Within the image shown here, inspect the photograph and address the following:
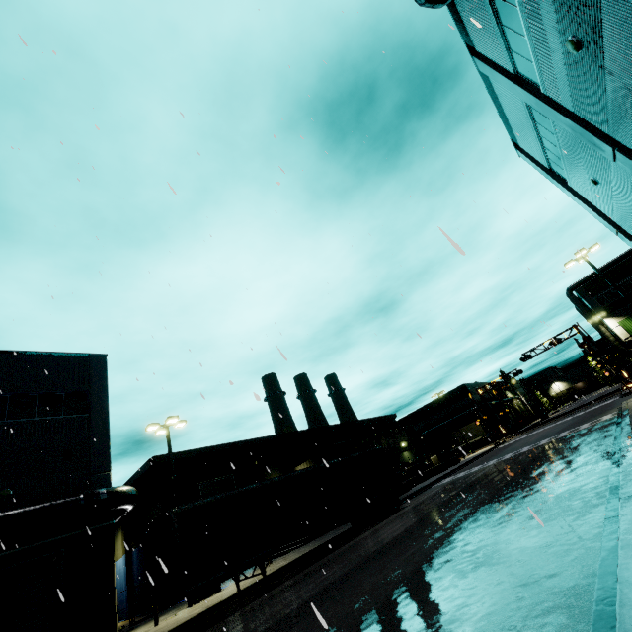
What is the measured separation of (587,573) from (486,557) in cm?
251

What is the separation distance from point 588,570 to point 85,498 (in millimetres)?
18859

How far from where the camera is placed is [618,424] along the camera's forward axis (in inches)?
600

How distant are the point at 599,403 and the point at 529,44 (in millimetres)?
44764

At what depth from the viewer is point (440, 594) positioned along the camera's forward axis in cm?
553

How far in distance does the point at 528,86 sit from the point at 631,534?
14420 millimetres

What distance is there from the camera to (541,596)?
163 inches

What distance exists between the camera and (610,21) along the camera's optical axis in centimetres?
664

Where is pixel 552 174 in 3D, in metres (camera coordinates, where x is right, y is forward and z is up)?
(13.34, 17.83, 7.99)

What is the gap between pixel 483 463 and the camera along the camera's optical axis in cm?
2762

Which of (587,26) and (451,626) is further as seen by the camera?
(587,26)

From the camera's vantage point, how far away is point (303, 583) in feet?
37.9

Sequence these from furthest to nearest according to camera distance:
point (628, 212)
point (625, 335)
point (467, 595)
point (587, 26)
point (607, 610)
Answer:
point (625, 335)
point (628, 212)
point (587, 26)
point (467, 595)
point (607, 610)

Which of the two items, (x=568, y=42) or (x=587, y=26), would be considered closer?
(x=587, y=26)

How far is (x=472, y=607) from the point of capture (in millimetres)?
4641

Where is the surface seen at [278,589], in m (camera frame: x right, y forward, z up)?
(-1.47, 12.51, -10.81)

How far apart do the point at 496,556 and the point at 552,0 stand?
41.0 feet

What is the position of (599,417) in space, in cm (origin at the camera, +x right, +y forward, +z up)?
(2062, 2295, -735)

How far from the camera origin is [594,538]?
507cm

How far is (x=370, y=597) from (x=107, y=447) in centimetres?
1713

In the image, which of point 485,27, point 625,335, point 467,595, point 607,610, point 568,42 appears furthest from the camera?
point 625,335

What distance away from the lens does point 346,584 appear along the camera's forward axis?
29.2 ft

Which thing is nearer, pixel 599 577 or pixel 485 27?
pixel 599 577
